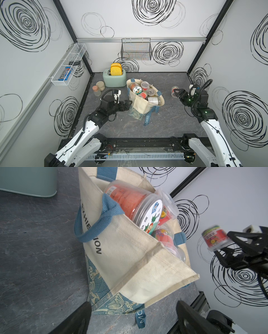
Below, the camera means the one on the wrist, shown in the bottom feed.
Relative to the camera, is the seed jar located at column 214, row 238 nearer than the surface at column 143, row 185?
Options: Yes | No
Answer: No
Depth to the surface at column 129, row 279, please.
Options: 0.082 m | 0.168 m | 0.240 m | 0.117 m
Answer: 0.168 m
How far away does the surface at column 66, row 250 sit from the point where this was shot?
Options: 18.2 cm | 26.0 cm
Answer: 26.0 cm
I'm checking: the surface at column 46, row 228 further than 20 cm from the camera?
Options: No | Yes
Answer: Yes
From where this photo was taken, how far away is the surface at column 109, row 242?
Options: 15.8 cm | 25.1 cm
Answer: 15.8 cm
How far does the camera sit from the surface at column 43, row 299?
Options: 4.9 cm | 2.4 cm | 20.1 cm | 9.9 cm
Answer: 20.1 cm
